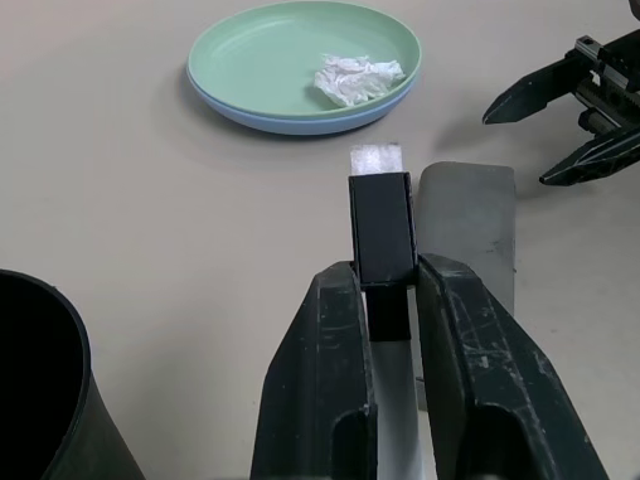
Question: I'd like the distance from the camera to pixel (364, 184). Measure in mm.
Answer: Roughly 104 mm.

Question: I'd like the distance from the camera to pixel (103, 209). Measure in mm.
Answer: Roughly 318 mm.

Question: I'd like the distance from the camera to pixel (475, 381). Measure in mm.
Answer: Roughly 62 mm.

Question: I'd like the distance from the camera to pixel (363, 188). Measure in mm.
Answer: Roughly 104 mm.

